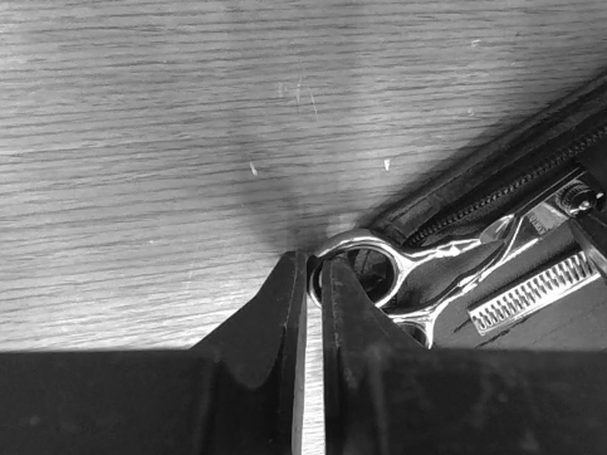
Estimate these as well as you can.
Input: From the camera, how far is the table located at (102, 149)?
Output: Close to 124 millimeters.
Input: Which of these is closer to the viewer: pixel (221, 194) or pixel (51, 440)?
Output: That's pixel (51, 440).
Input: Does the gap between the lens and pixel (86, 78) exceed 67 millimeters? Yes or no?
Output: Yes.
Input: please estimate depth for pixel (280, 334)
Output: Depth: 91 millimeters.
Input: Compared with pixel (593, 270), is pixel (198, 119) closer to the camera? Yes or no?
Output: Yes.
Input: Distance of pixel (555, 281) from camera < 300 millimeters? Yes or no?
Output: Yes.
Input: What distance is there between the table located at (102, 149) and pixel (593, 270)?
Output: ~150 millimeters
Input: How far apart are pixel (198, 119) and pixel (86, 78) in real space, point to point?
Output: Around 25 millimeters, point to point.
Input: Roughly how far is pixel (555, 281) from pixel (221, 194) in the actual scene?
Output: ~109 millimeters
